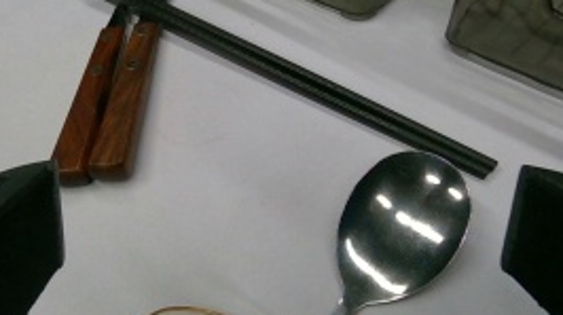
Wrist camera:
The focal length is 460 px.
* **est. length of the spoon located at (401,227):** 2.1 in
